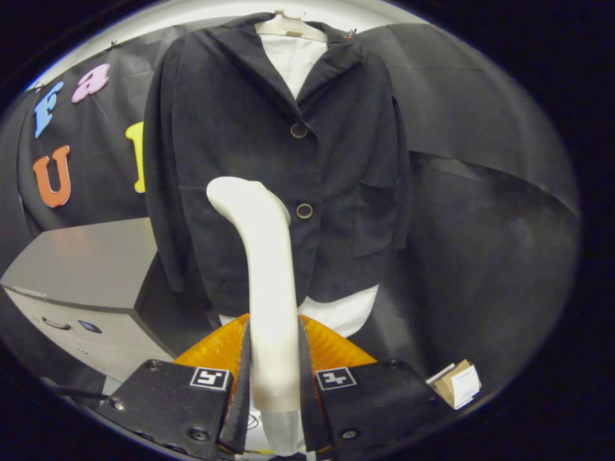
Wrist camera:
I'd like the distance from the camera to the point at (433, 304). Roughly is fine.
approx. 60 cm
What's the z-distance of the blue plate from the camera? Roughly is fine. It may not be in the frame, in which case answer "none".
none
Tell me how far it is between the point at (190, 228) and the point at (345, 196). Roughly is fine.
approx. 23 cm
Locate the garment steamer and estimate the distance from the camera (cm). It may not be in the frame, in which case answer "none".
(266, 288), 12 cm
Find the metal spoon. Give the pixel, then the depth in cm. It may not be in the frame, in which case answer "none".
none
Judging from the image, how far is the point at (398, 180) from the dark jacket at (247, 128)? Roughly is fine. It may not be in the frame, in which case answer "none".
approx. 27 cm
